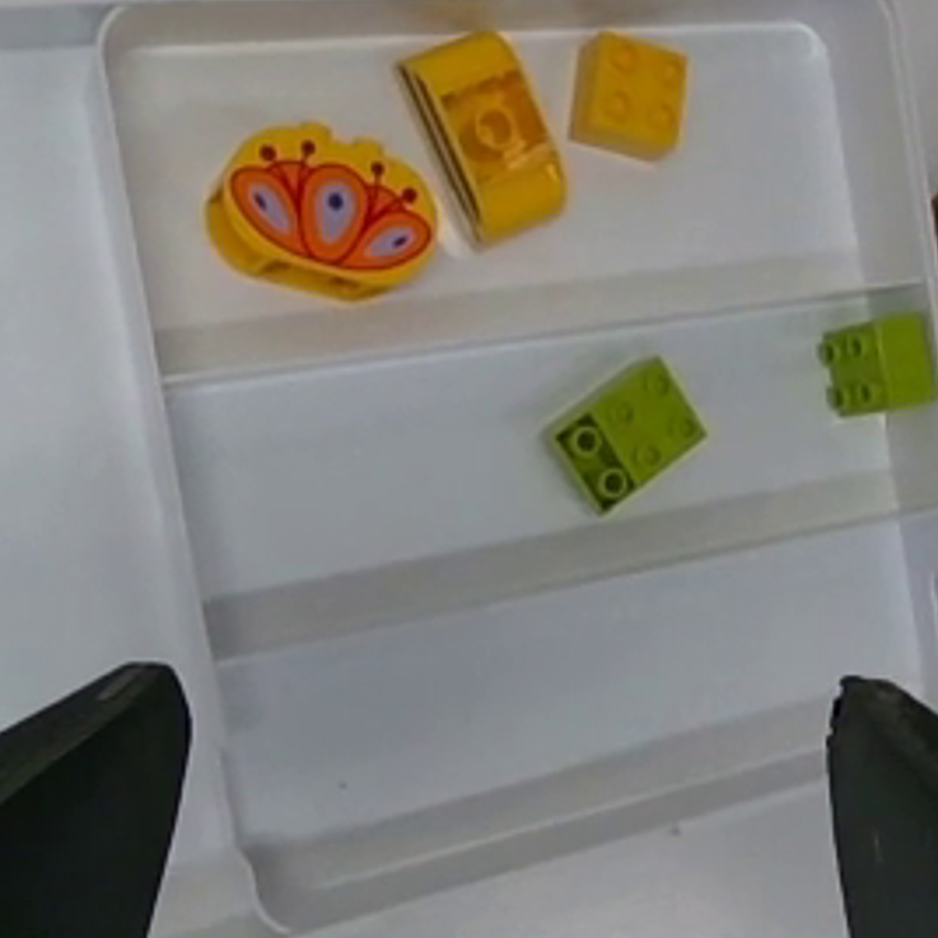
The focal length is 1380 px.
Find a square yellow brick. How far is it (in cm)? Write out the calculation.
Location: (628, 106)
Opposite edges: (622, 153), (637, 38)
Span in the image = √((637 - 622)² + (153 - 38)²) = 116 px
Real span ≈ 3.6 cm
Distance = focal length · real span / span in the image = 1380 · 3.6 / 116 = 42.8 cm
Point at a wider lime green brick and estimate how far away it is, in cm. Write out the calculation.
Location: (635, 428)
Opposite edges: (571, 473), (682, 393)
Span in the image = √((682 - 571)² + (473 - 393)²) = 137 px
Real span ≈ 4.6 cm
Distance = focal length · real span / span in the image = 1380 · 4.6 / 137 = 46.3 cm
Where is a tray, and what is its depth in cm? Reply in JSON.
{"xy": [43, 446], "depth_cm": 39.0}
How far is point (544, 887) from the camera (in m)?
0.454
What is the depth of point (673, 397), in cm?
44.8
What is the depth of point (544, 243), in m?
0.449
